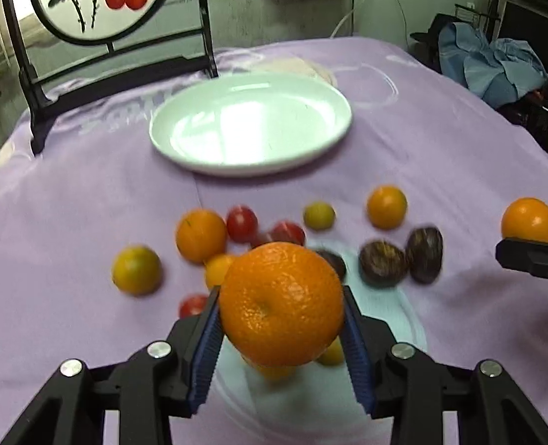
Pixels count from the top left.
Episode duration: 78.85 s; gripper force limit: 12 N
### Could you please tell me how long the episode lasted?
78.85 s

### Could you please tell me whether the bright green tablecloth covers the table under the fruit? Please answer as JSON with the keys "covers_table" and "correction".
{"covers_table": true, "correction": "The tablecloth is light purple, not bright green."}

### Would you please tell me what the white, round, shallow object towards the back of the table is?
It is an empty white plate.

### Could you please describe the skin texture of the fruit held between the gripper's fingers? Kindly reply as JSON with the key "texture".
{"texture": "finely dimpled and slightly shiny"}

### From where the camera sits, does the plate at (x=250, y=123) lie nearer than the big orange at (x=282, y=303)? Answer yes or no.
no

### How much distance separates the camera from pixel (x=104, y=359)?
18.7 cm

